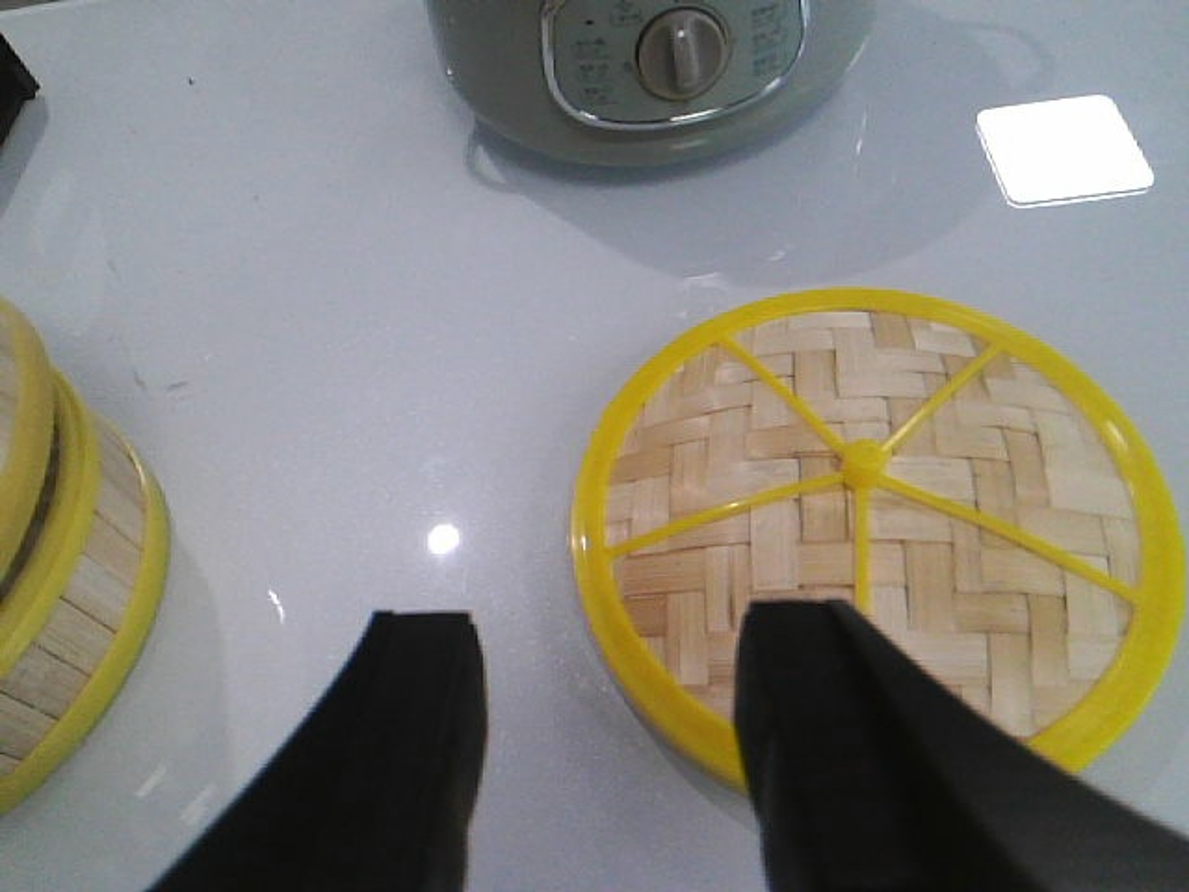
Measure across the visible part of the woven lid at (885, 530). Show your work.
Physical size ≈ 21.5 cm
Edge pixels: (573, 545), (1174, 518)
Size in the image = sqrt((1174 - 573)^2 + (545 - 518)^2) = 602 px
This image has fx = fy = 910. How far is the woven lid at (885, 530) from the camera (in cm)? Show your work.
Depth = focal length * physical size / size in the image = 910 * 21.5 / 602 = 32.5 cm
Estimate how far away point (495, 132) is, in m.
0.538
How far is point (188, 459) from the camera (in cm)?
42.7
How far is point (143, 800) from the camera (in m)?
0.339
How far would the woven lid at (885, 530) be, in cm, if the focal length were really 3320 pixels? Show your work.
Depth = focal length * physical size / size in the image = 3320 * 21.5 / 602 = 118.6 cm
